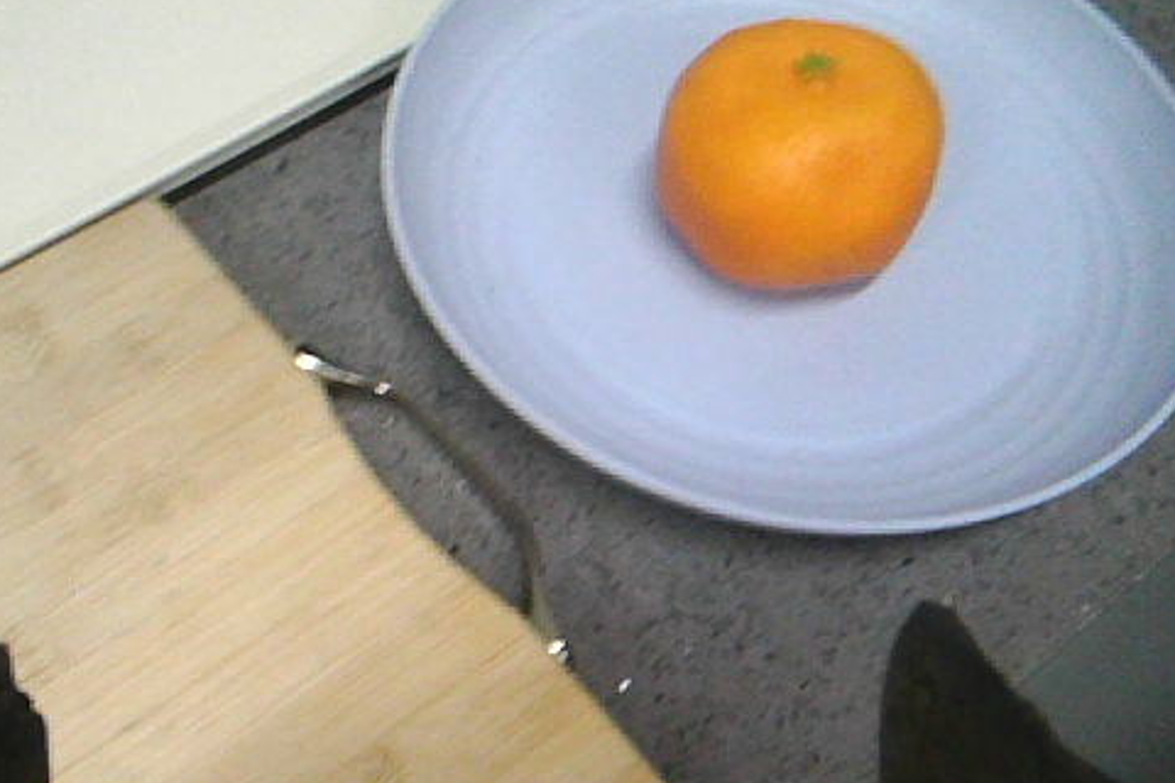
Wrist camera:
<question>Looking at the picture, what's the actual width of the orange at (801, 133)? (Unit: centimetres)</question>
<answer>Approximately 7.0 cm</answer>
